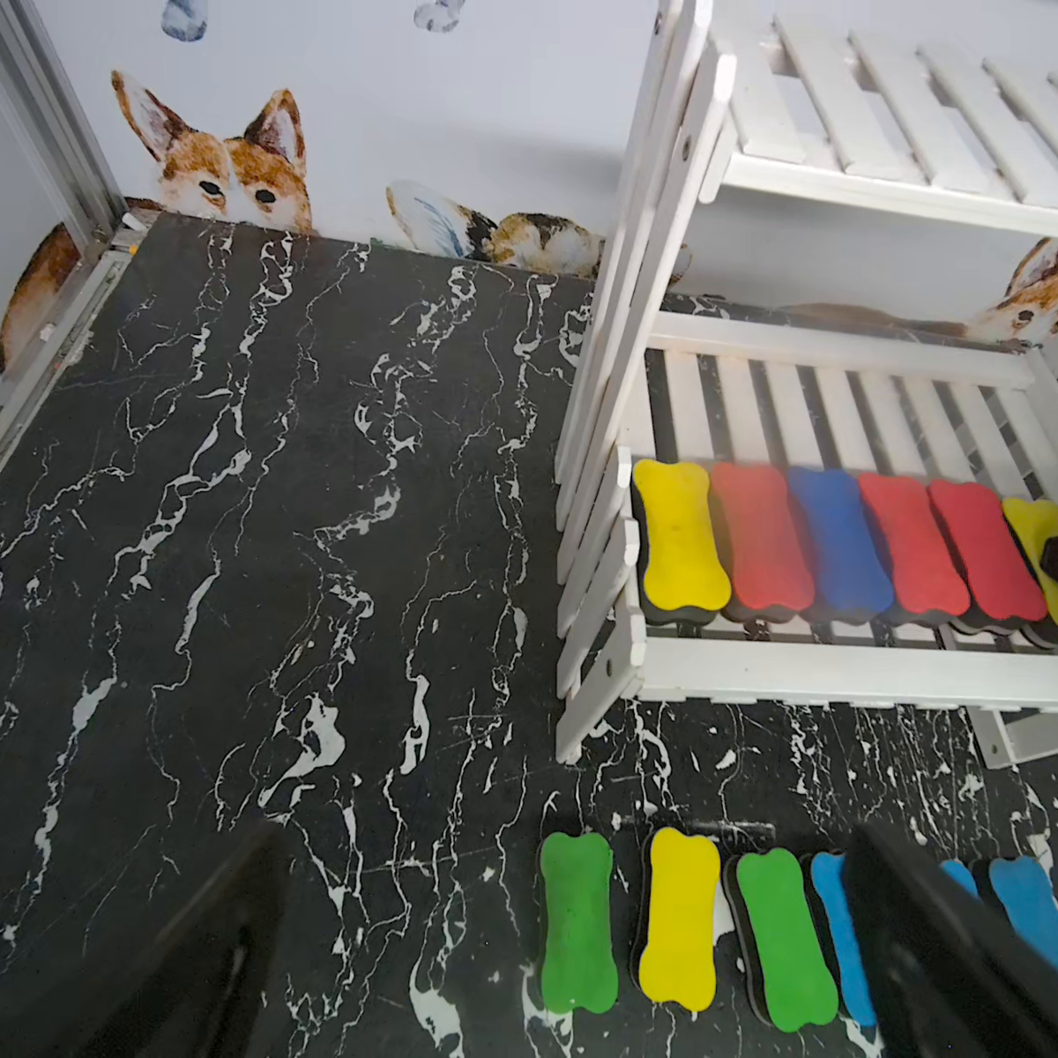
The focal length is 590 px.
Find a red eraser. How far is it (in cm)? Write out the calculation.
Pixel: (931, 589)
Edge pixels: (893, 476), (941, 622)
Size in the image = √((941 - 893)² + (622 - 476)²) = 154 px
Actual size ≈ 6.9 cm
Depth = focal length · actual size / size in the image = 590 · 6.9 / 154 = 26.4 cm
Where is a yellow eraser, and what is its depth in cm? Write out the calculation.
Pixel: (678, 964)
Edge pixels: (646, 916), (713, 922)
Size in the image = √((713 - 646)² + (922 - 916)²) = 67 px
Actual size ≈ 3.5 cm
Depth = focal length · actual size / size in the image = 590 · 3.5 / 67 = 30.8 cm
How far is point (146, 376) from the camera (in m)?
0.440
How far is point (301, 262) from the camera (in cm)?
52.6
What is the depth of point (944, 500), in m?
0.287
